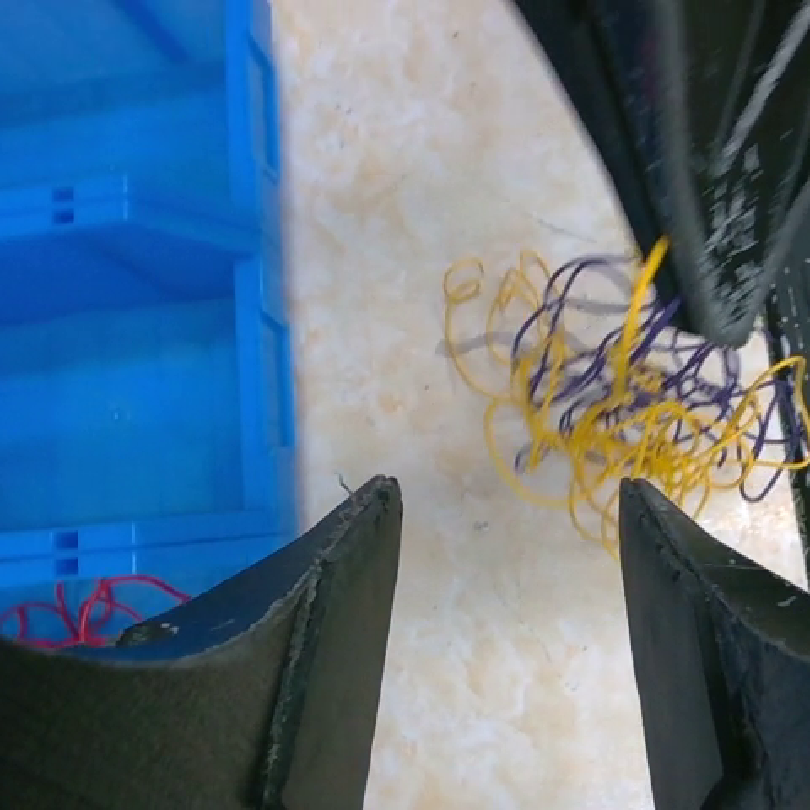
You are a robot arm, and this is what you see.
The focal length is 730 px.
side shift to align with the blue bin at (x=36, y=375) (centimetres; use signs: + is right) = -28.2
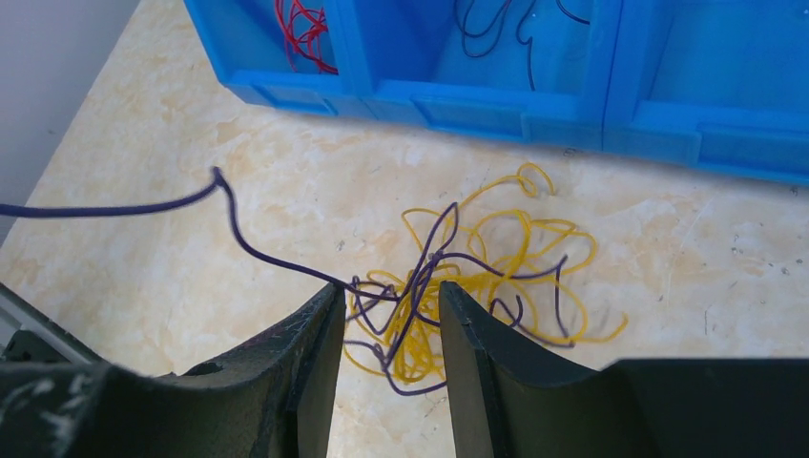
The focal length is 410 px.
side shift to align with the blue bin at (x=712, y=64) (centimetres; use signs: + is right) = 18.6
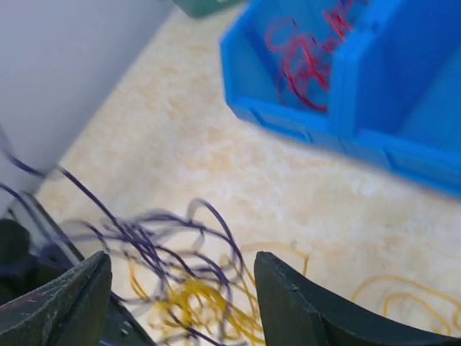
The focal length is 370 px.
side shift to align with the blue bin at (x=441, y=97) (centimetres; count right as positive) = 23.2
